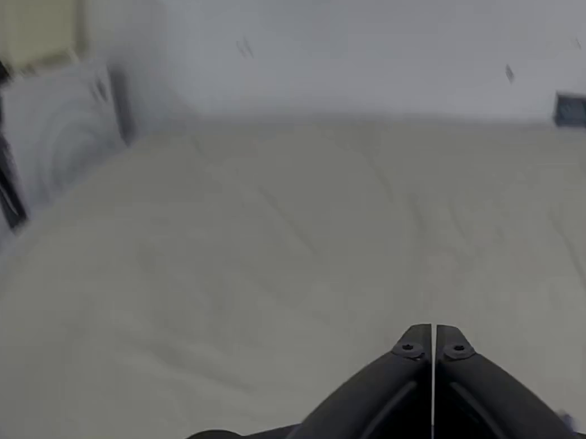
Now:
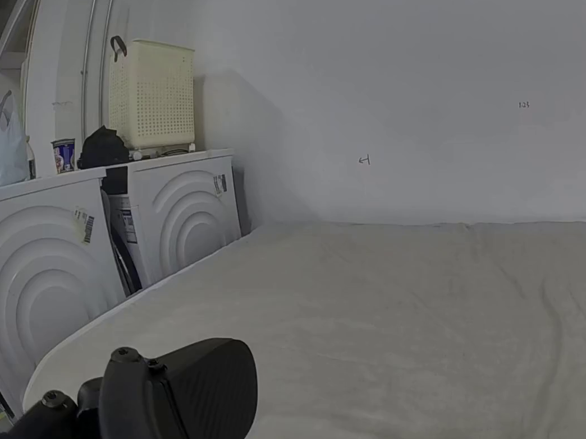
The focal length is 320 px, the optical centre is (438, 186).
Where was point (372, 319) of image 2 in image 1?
[216, 227]
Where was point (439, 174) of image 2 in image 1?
[325, 62]
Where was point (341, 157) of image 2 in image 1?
[220, 46]
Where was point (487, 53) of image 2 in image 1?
out of view
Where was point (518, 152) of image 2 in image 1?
[415, 40]
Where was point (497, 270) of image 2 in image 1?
[369, 167]
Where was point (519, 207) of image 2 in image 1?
[412, 100]
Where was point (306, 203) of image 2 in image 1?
[186, 101]
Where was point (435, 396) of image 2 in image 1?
[261, 322]
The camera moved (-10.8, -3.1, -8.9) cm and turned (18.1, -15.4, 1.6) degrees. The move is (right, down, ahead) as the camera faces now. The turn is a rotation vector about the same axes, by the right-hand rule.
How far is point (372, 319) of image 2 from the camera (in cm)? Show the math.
In image 1: (216, 227)
Lens distortion: too large to triangulate
Estimated depth ~ 55.4 cm
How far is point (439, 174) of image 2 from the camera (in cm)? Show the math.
In image 1: (325, 62)
Lens distortion: too large to triangulate
Estimated depth ~ 124.9 cm
